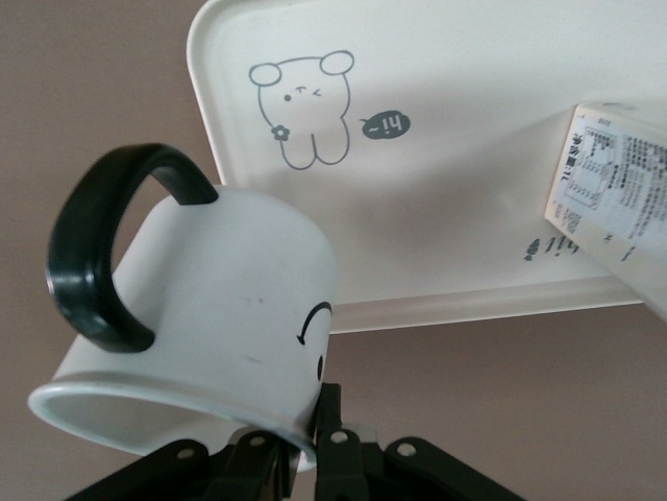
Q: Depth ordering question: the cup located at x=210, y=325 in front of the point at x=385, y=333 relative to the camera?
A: yes
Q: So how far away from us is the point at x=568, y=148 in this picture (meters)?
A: 0.236 m
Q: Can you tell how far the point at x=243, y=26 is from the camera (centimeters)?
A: 21.5 cm
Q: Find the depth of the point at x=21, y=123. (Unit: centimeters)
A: 24.6 cm
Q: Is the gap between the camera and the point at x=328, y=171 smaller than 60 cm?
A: yes
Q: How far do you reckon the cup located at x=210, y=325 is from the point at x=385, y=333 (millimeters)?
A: 218 mm
